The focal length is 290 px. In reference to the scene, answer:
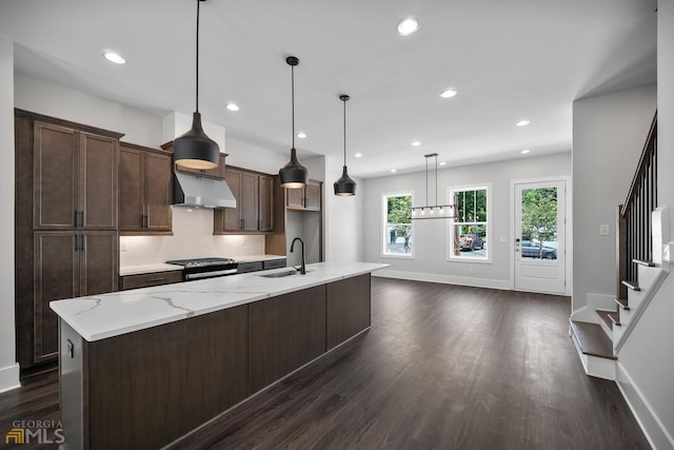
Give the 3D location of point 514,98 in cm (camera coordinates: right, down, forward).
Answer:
(213, -152, 346)

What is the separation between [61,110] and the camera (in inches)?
125

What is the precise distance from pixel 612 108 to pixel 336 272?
12.2 feet

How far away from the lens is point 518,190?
6.30 metres

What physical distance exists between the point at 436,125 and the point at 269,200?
10.3 feet

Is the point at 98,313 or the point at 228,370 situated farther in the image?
the point at 228,370

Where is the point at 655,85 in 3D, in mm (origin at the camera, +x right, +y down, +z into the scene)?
(3440, -1501, 3113)

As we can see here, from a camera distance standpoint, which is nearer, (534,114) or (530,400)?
(530,400)

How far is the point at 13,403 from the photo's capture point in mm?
2225

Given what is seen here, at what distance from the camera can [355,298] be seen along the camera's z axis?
353 cm

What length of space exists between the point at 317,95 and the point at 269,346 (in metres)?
2.74

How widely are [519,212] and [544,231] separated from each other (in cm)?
61

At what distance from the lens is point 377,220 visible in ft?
27.5

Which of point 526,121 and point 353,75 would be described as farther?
point 526,121

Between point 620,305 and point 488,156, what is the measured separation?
4.35m

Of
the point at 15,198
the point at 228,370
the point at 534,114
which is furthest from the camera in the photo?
the point at 534,114

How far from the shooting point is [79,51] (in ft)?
8.37

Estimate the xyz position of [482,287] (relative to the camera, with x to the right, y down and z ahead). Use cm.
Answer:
(337, 144, 666)

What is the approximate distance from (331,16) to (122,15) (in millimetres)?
1541

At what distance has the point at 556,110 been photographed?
12.4 ft

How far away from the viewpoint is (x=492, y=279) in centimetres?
659

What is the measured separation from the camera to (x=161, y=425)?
1.69 m

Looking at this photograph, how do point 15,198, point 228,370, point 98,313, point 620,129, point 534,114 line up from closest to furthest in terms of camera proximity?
point 98,313 → point 228,370 → point 15,198 → point 620,129 → point 534,114
